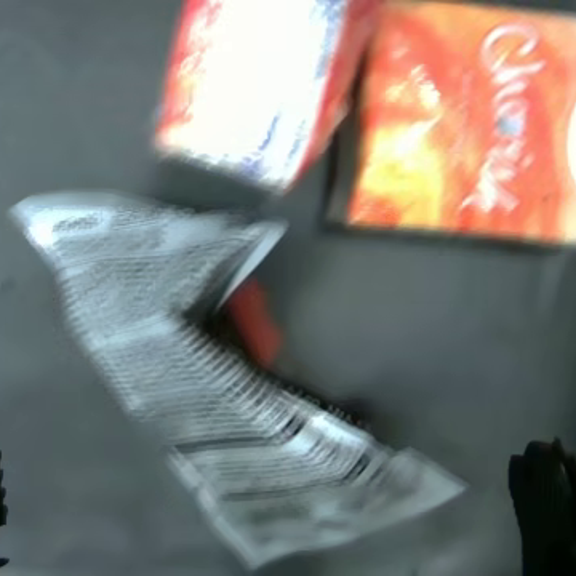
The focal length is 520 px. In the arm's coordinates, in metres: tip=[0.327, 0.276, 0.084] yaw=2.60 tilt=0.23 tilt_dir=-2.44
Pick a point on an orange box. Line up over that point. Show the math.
Orange box: pixel (516, 96)
Going straight down, the gripper lands at: (240, 348)
Gap right in the image ≈ 0.064 m
Gap up in the image ≈ 0.071 m
Image right, in the arm's axes = (cos(yaw), sin(yaw)) = (cos(2.60), sin(2.60)) = (-0.857, 0.516)
Image up, in the arm's axes = (-sin(yaw), cos(yaw)) = (-0.516, -0.857)
Move = gap right × image right + gap up × image up = 0.064 × (-0.857, 0.516) + 0.071 × (-0.516, -0.857) = (-0.091, -0.028) m
Goal = tip + move = (0.327, 0.276) + (-0.091, -0.028) = (0.236, 0.248) m
Length of the move = √((-0.091)² + (-0.028)²) = 0.095 m
Already lined up (within 0.02 m)? 0.095 ≥ 0.02, so no
